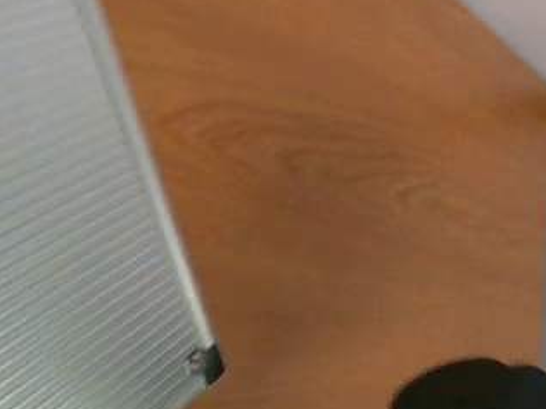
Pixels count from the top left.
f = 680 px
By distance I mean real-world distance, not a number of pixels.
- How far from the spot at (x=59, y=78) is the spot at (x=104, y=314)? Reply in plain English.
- I get 8.5 cm.
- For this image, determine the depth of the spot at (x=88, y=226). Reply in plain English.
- It's roughly 23.9 cm from the lens.
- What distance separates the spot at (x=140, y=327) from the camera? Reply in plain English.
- Looks like 25.7 cm.
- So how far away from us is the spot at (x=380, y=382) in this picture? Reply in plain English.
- Around 50.5 cm.
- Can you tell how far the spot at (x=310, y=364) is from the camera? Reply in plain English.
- It's 43.6 cm away.
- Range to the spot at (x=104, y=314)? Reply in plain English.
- About 24.3 cm from the camera.
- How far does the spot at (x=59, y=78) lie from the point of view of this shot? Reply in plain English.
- I'd estimate 22.9 cm.
